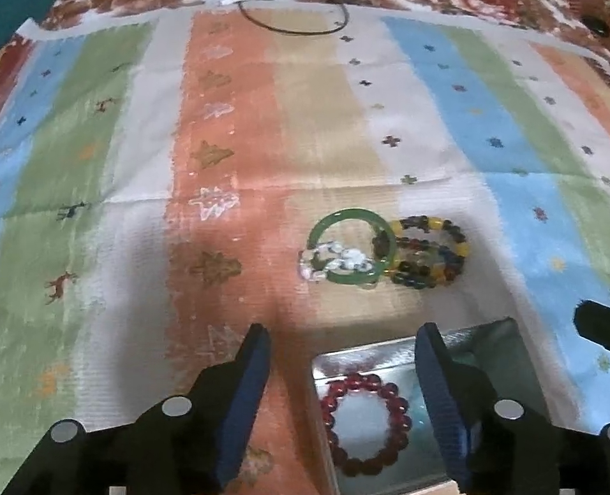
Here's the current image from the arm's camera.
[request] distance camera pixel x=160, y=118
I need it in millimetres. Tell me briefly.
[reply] Close to 396 millimetres.
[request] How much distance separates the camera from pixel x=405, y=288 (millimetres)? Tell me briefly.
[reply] Maybe 313 millimetres.
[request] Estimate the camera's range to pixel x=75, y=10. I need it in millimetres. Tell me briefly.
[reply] Roughly 545 millimetres from the viewpoint.
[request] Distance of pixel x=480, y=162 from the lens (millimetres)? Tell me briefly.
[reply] Roughly 401 millimetres from the viewpoint.
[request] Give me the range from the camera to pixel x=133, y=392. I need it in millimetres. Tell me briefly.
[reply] Maybe 241 millimetres.
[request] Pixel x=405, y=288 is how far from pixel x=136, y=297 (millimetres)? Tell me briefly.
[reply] Roughly 215 millimetres in a straight line.
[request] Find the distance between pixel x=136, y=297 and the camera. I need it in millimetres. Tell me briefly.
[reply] It's about 282 millimetres away.
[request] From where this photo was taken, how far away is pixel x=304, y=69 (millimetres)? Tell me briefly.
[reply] It's about 470 millimetres away.
